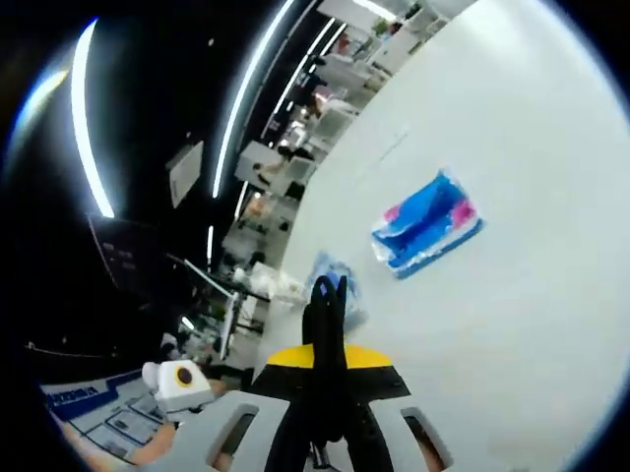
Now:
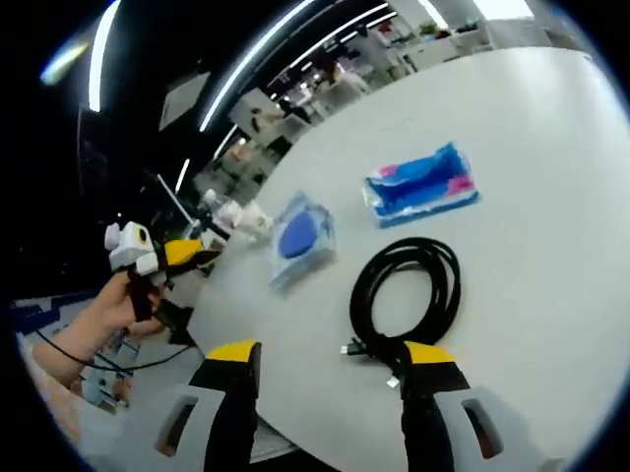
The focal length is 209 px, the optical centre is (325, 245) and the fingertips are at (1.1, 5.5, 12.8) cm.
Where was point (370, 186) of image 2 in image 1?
[378, 240]
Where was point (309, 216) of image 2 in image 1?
[335, 276]
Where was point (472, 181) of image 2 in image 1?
[473, 207]
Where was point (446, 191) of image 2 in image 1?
[450, 224]
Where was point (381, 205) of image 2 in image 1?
[393, 256]
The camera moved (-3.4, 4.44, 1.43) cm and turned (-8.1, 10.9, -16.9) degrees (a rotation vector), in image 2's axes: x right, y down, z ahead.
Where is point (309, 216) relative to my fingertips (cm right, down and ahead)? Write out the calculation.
Same point in image 1: (335, 276)
Lens distortion: small
Without the rotation = (335, 276) rotated by (8.1, -10.9, 16.9) degrees = (290, 242)
Disparity in y = 242 - 216 = 26 px
Pixels from centre = 242 - 245 = -3 px
Depth = (focal length · move down - pixels from centre · move ahead) / disparity = (209 · 4.44 - (-3) · 1.43) / 26 = (927.96 - (-4.29)) / 26 = 932.25 / 26 = 35.9 cm
Right of the camera = (x - centre x) · depth / focal length = (309 - 325) · 35.9 / 209 = -2.7 cm
Down from the camera = (y - centre y) · depth / focal length = (216 - 245) · 35.9 / 209 = -5.0 cm
Offset = (right, down, depth) - fingertips = (-2.7, -5.0, 35.9) - (1.1, 5.5, 12.8) = (-3.8, -10.5, 23.1) cm
Between the fingers? no
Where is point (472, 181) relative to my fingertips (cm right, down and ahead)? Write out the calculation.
Same point in image 1: (473, 207)
Lens distortion: too large to triangulate
Depth ≈ 17.5 cm
Right of the camera ≈ 15.8 cm
Down from the camera ≈ -6.9 cm
Offset = (right, down, depth) - fingertips = (15.8, -6.9, 17.5) - (1.1, 5.5, 12.8) = (14.7, -12.4, 4.7) cm
Between the fingers? no
